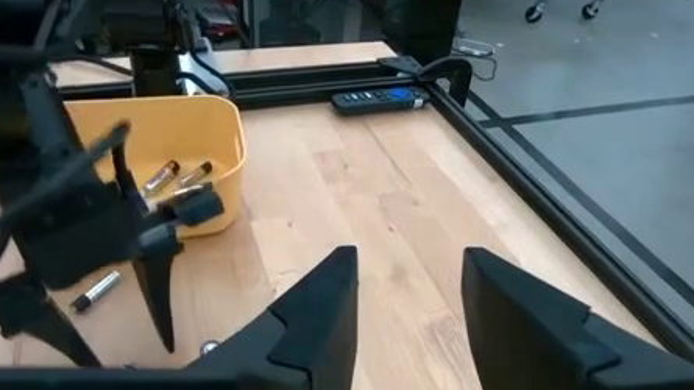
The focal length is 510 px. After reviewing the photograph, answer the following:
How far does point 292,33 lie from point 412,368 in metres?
2.201

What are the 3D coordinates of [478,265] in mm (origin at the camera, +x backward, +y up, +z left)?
(-95, -13, -25)

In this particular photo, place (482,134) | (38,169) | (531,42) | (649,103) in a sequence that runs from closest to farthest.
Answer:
(38,169), (482,134), (649,103), (531,42)

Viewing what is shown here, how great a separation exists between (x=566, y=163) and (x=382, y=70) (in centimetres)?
165.5

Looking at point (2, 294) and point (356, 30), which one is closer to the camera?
point (2, 294)

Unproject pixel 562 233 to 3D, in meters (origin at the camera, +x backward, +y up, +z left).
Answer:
(-0.513, -0.039, -0.223)

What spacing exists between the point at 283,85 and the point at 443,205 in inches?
11.33

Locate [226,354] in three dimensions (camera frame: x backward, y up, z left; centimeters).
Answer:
(-6.3, -2.0, 1.5)

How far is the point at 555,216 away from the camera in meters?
0.520

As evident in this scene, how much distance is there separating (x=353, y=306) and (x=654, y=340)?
44.0 centimetres

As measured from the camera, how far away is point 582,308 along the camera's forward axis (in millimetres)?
76

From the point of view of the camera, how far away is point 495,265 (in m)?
0.093

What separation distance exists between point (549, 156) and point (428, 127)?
1.678 metres

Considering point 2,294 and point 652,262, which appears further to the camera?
point 652,262

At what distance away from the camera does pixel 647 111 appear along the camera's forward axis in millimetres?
2581

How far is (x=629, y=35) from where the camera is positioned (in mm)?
3453

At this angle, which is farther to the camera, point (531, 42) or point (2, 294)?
point (531, 42)

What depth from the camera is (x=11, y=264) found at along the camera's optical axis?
1.422 ft

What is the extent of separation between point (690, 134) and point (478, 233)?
98.83 inches

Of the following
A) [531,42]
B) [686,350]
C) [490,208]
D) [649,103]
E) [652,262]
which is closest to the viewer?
[686,350]

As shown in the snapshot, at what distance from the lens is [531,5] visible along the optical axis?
146.60 inches

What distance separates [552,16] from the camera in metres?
3.589

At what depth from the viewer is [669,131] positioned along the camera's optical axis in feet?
7.956
